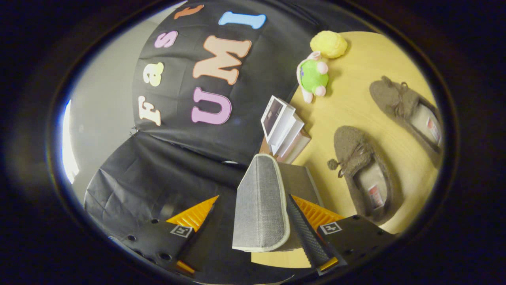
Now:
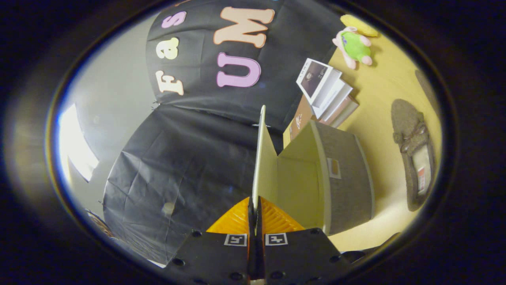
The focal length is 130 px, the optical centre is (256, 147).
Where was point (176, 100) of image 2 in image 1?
[153, 130]
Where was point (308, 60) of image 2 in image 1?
[272, 98]
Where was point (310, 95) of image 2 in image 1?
[267, 134]
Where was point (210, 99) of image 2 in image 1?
[184, 134]
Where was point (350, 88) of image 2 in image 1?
[302, 123]
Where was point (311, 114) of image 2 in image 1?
[269, 151]
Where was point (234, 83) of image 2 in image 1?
[207, 119]
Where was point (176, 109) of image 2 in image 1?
[152, 139]
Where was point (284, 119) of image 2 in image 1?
[252, 156]
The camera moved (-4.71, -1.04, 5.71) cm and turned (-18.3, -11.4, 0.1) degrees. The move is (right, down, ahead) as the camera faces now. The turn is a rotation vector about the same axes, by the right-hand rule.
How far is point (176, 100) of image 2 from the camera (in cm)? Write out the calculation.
Match in image 1: (153, 130)
Lens distortion: too large to triangulate
Estimated depth ≈ 104.5 cm
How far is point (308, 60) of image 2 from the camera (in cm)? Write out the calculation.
Match in image 1: (272, 98)
Lens distortion: too large to triangulate
Estimated depth ≈ 44.1 cm
